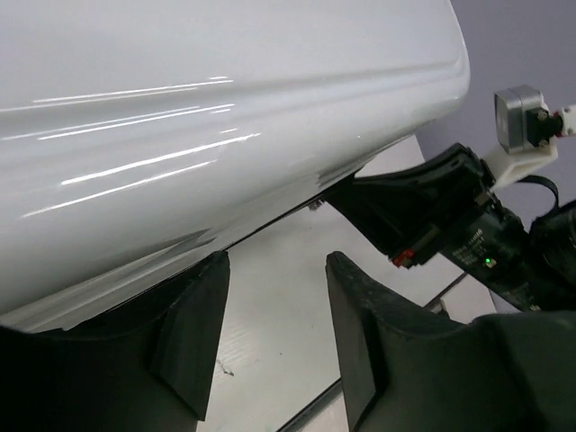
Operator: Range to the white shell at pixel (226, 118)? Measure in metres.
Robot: 0.098
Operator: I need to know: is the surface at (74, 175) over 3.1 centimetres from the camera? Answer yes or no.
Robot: yes
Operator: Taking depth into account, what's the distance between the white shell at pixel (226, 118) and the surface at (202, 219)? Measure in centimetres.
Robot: 3.0
